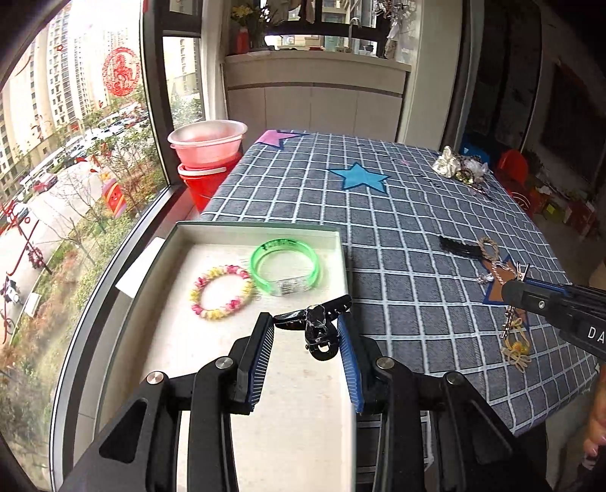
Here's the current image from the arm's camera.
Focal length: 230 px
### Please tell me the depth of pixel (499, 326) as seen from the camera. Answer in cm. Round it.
approx. 21 cm

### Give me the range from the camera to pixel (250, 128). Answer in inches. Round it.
approx. 53 in

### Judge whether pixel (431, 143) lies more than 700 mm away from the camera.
yes

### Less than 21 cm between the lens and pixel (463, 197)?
no

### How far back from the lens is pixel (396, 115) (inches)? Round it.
approx. 47 in

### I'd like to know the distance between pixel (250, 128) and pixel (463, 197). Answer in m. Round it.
approx. 1.37 m

